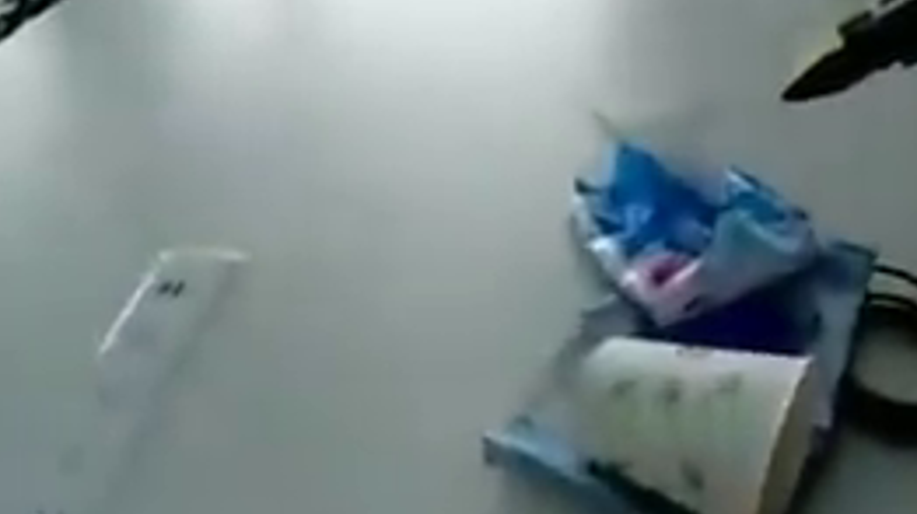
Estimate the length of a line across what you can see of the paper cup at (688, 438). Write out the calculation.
Physical span ≈ 6.2 cm
Endpoints: (681, 503), (698, 347)
Span in the image = √((698 - 681)² + (503 - 347)²) = 157 px
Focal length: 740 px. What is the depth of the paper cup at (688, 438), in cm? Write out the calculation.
Distance = focal length × physical span / span in the image = 740 × 6.2 / 157 = 29.2 cm
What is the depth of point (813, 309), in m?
0.357
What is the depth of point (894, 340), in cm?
37.6
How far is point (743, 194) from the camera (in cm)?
38.5
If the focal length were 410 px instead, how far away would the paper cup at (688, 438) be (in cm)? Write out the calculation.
Distance = focal length × physical span / span in the image = 410 × 6.2 / 157 = 16.2 cm
